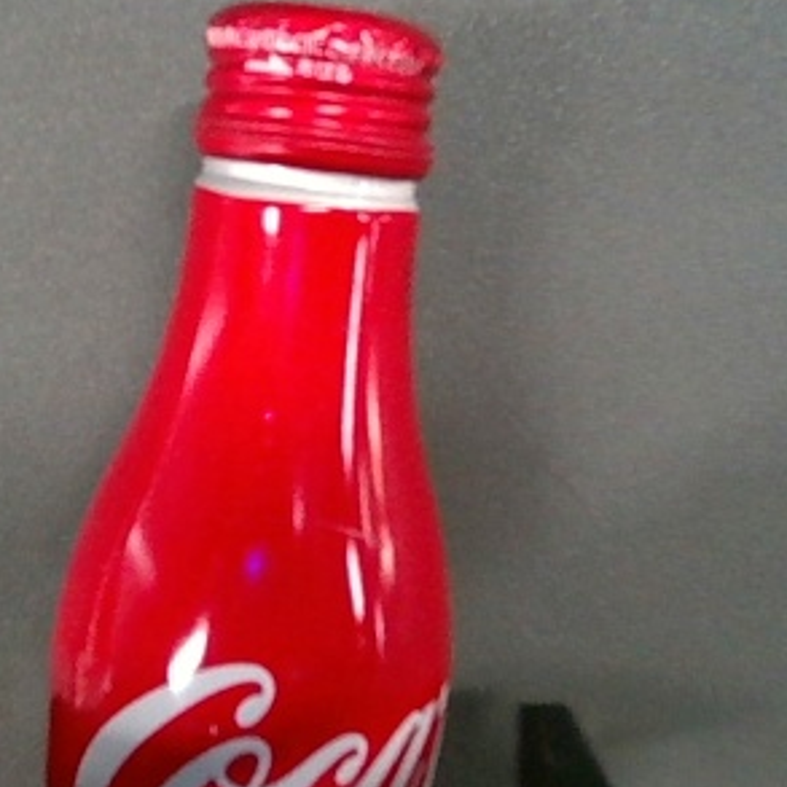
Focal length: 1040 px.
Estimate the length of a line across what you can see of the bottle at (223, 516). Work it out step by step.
Actual size ≈ 4.2 cm
Endpoints: (91, 508), (442, 530)
Size in pixels = √((442 - 91)² + (530 - 508)²) = 352 px
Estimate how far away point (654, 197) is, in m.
0.150
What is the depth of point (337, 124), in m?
0.111
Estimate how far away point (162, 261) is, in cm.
15.2
